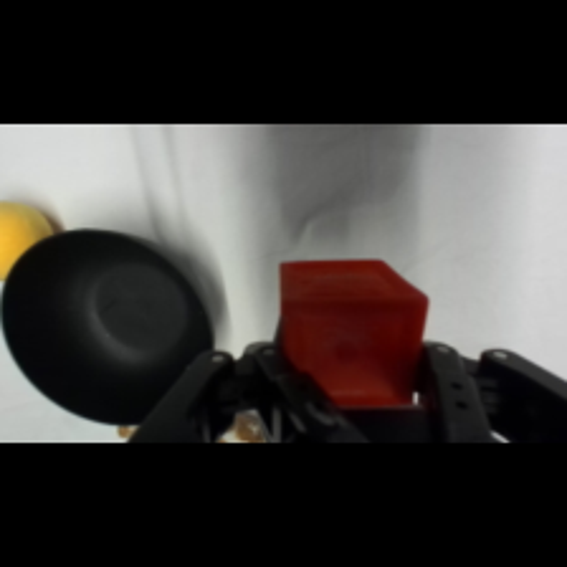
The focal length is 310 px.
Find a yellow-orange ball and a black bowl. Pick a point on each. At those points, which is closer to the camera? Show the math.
Yellow-orange ball: pixel (21, 226), depth ≈ 24.6 cm
Black bowl: pixel (102, 322), depth ≈ 30.6 cm
Comparison: 24.6 < 30.6
Closer: yellow-orange ball
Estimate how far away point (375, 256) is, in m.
0.28
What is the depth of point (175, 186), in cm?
27.0
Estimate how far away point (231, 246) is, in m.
0.28
